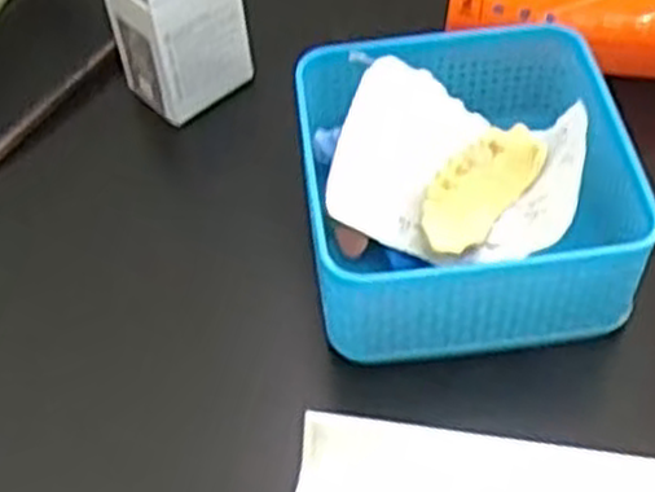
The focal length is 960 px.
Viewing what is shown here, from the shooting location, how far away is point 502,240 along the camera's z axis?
398mm

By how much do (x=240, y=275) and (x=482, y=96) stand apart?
0.633 ft

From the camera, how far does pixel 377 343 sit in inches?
15.42

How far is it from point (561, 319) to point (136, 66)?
24.4 cm

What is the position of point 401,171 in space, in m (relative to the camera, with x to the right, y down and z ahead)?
(0.032, -0.032, 0.412)

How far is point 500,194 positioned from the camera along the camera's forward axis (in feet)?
1.31

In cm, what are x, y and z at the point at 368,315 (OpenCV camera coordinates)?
(1.6, 2.7, 37.6)

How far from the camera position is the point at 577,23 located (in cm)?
46.4

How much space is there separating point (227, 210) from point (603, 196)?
240 millimetres

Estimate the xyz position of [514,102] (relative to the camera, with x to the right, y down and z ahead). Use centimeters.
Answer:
(8.8, -6.8, 45.3)

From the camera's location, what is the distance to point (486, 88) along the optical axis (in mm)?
448

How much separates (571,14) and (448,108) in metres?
0.09

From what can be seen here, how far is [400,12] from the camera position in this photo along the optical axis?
0.65 m

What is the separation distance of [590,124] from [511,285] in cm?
7.7

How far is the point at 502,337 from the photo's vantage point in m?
0.40

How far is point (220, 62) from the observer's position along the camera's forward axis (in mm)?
485

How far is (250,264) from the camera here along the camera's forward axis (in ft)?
1.87

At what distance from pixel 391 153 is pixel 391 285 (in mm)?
70
